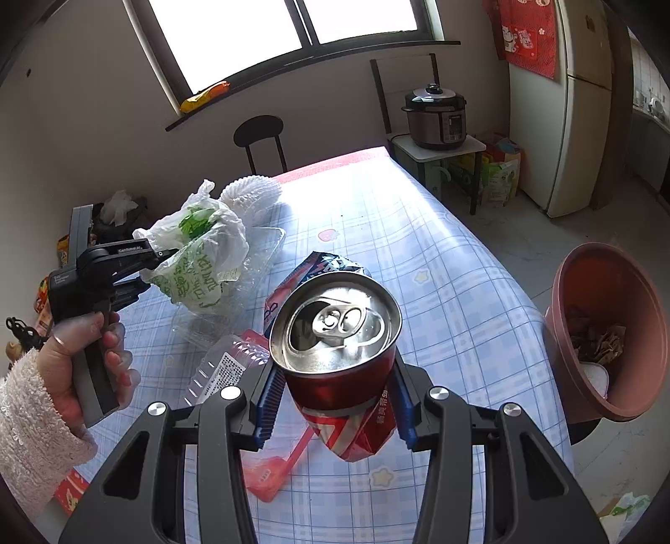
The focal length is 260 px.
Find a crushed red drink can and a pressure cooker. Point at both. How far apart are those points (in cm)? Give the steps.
Crushed red drink can: pixel (336, 329), depth ≈ 9.5 cm
Pressure cooker: pixel (436, 110), depth ≈ 81.9 cm
Gap across the image ≈ 80.8 cm
Depth gap = 81.9 - 9.5 = 72.4 cm
Total distance = √(gap across the image² + depth gap²) = √(80.8² + 72.4²) = 108.5 cm
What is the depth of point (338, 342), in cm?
9.1
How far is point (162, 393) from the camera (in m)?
0.259
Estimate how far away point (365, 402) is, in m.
0.088
